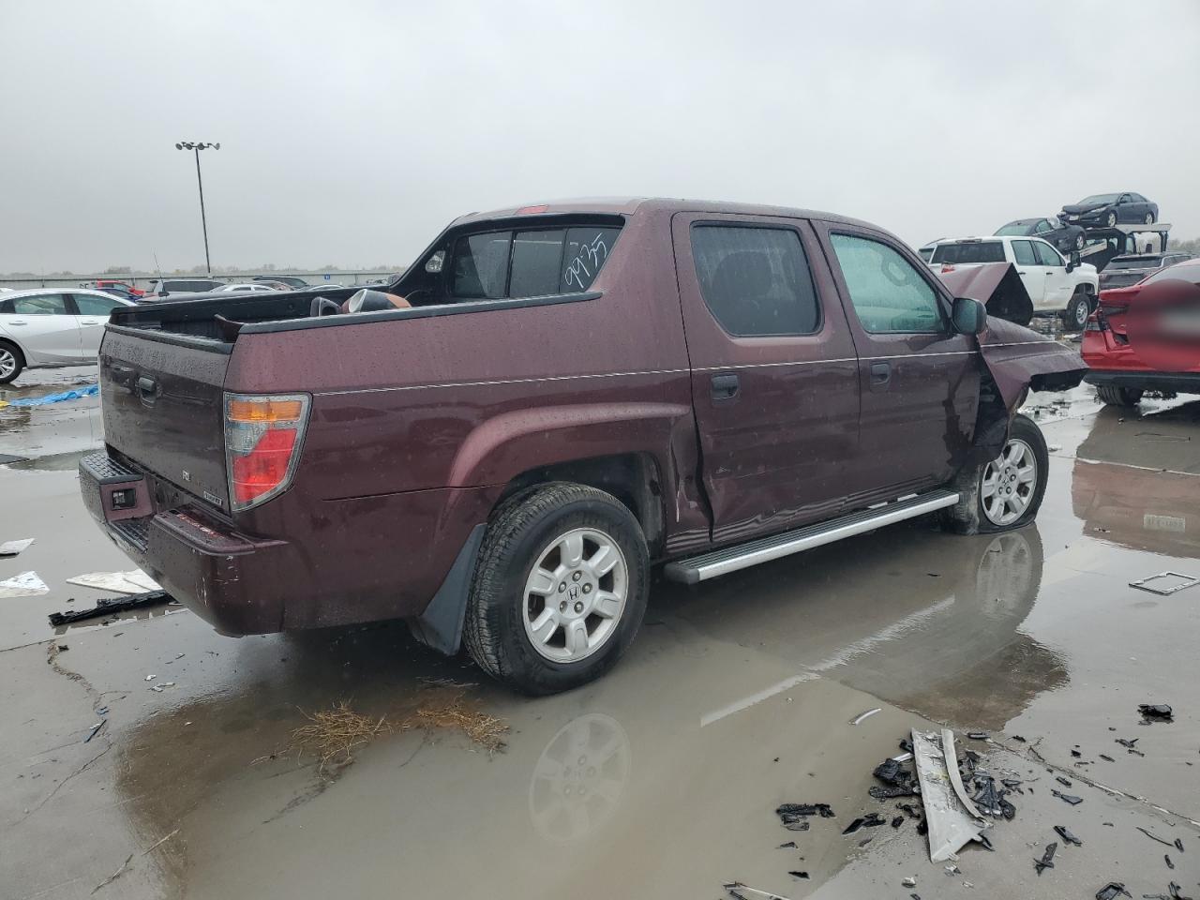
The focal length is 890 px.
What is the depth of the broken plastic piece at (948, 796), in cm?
258.6
